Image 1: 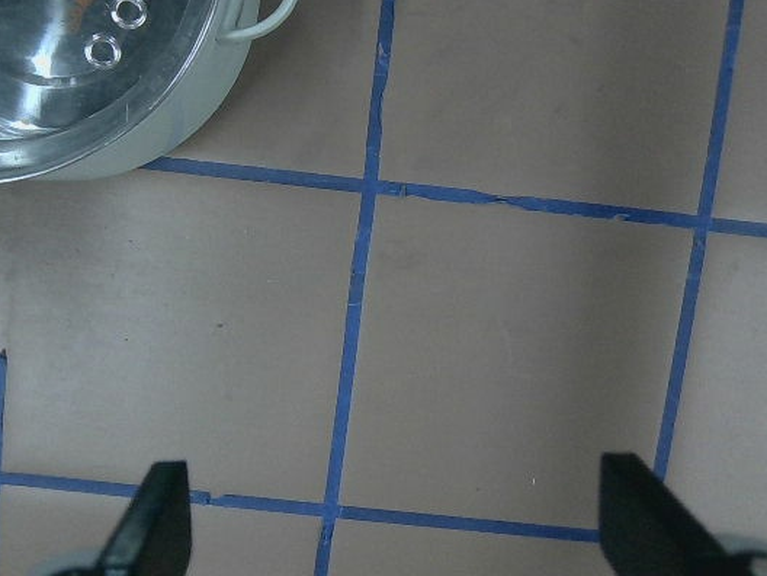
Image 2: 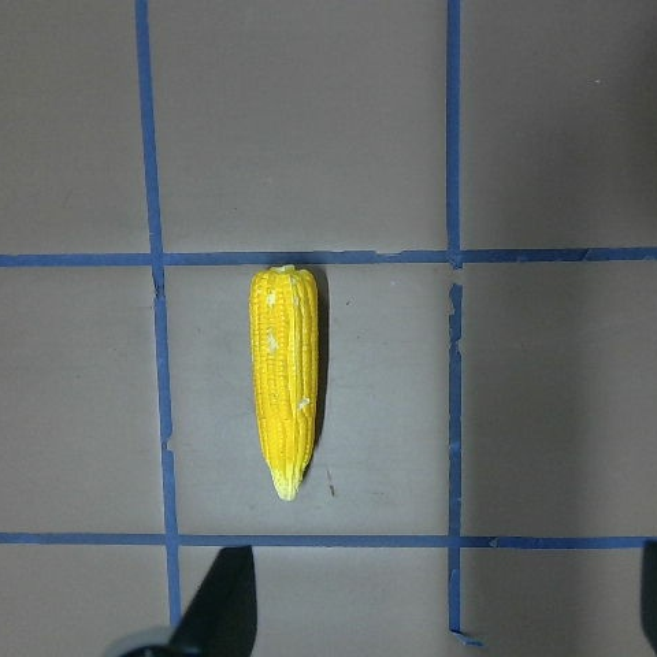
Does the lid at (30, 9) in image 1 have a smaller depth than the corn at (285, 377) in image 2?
Yes
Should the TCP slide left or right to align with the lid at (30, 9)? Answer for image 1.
Left
